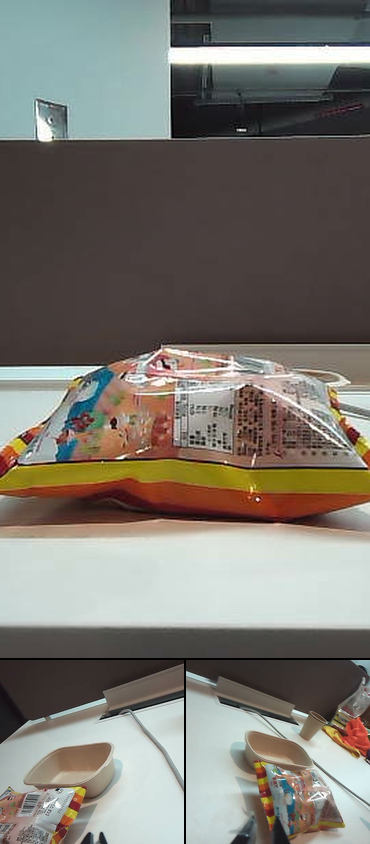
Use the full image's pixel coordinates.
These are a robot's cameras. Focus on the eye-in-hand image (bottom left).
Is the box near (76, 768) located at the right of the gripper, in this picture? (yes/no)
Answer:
no
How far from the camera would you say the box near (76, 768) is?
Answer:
45.0 cm
